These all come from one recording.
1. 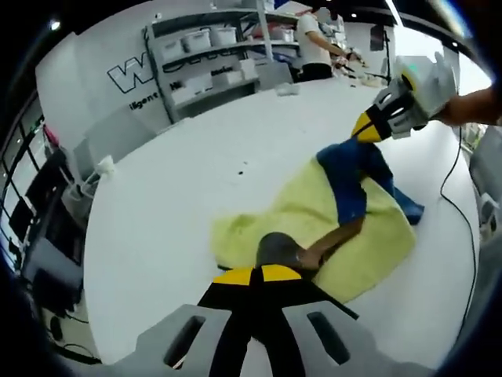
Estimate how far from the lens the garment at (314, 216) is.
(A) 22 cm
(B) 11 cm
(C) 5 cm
A
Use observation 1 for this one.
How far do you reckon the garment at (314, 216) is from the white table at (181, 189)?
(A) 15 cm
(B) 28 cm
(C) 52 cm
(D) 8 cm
B
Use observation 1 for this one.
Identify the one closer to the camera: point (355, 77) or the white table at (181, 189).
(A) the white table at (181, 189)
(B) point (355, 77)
A
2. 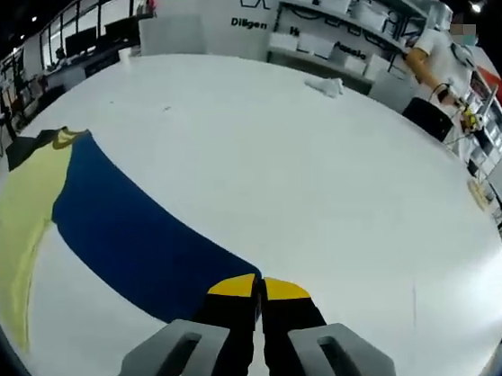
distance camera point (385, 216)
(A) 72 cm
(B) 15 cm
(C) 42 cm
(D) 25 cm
D
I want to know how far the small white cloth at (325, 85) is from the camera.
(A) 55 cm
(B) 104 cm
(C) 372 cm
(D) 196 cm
A
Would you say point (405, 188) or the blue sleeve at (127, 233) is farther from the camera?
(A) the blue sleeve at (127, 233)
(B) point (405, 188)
B
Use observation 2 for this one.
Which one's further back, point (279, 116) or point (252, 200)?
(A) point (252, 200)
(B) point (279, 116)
B
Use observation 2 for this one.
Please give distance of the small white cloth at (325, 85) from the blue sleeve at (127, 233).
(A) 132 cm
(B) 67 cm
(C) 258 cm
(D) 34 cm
B
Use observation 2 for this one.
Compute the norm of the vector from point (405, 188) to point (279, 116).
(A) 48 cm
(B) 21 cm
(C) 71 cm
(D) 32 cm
D
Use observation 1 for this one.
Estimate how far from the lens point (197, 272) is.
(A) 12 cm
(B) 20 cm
B
